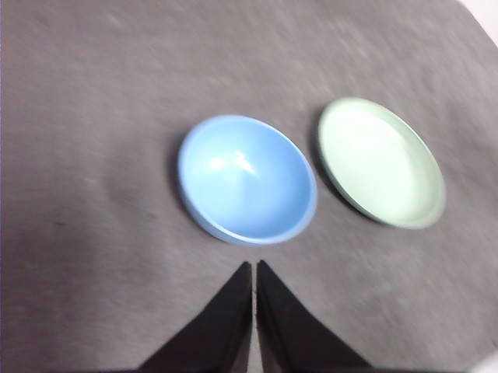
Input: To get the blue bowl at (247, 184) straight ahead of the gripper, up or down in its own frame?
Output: Down.
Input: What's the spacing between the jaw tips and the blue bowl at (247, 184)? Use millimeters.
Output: 266 millimeters.
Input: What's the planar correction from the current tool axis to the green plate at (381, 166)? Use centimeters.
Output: Right by 17.9 centimeters, down by 7.8 centimeters.
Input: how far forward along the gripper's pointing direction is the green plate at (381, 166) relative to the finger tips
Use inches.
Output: 14.8 inches.
